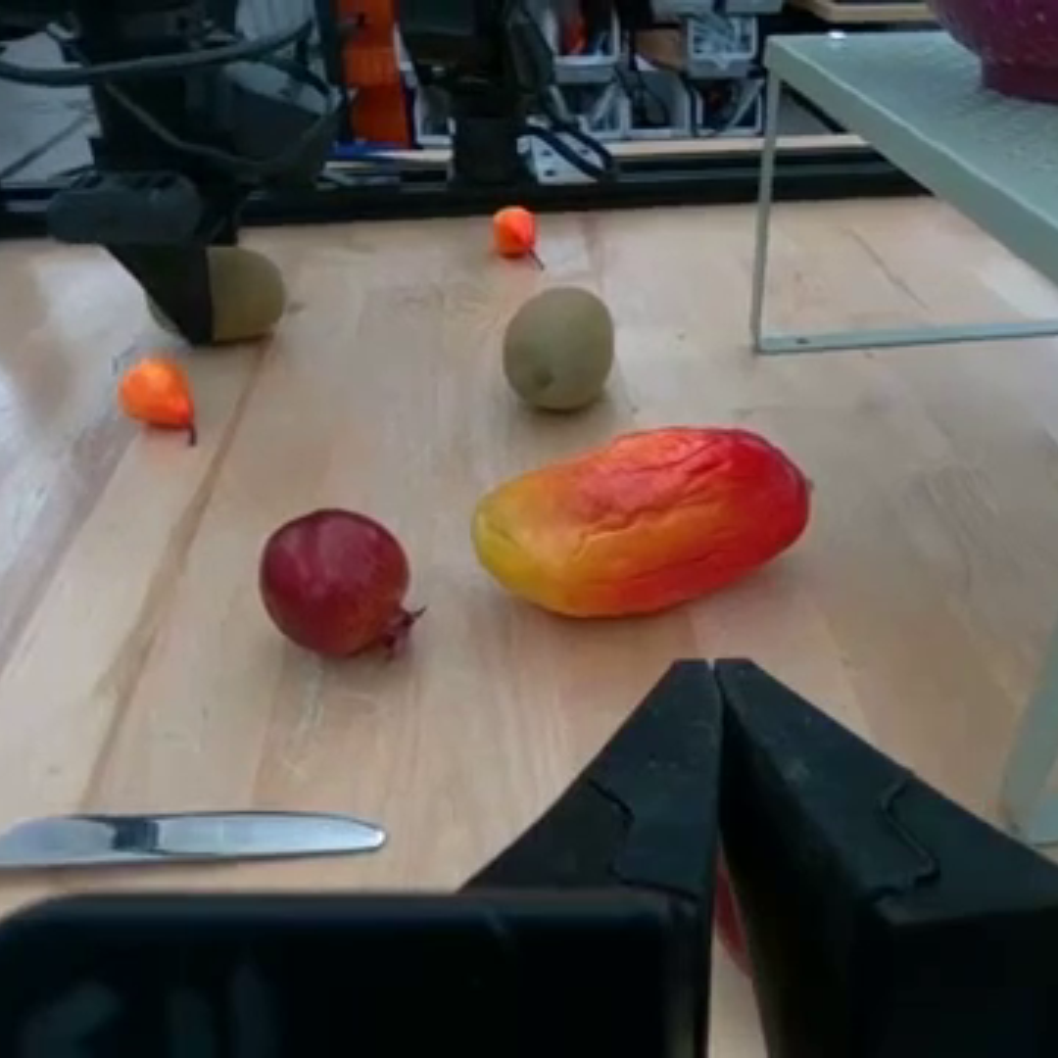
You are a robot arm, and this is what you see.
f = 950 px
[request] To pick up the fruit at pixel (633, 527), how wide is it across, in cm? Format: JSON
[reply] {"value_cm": 6.1}
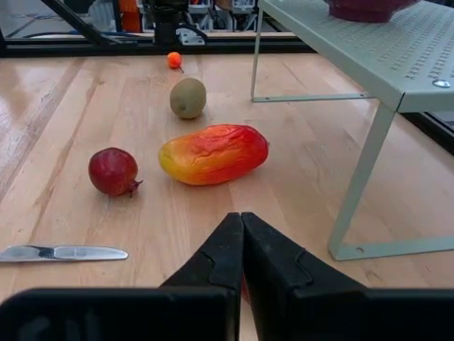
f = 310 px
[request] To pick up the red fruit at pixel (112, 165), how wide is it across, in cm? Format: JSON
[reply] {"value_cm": 4.6}
